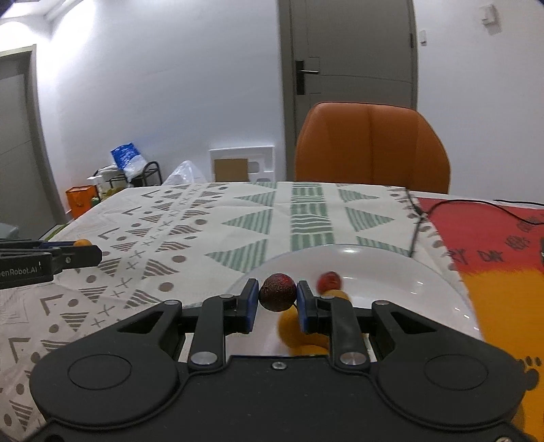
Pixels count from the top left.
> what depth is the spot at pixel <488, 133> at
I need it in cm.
approx. 68.2 centimetres
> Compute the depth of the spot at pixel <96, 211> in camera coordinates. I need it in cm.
approx. 45.3 centimetres
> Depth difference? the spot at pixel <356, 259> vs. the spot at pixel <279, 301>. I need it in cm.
approx. 11.2 centimetres
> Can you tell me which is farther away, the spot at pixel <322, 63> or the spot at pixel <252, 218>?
the spot at pixel <322, 63>
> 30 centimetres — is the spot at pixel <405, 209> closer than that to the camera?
no
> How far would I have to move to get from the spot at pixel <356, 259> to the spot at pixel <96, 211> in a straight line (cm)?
approx. 52.8 centimetres
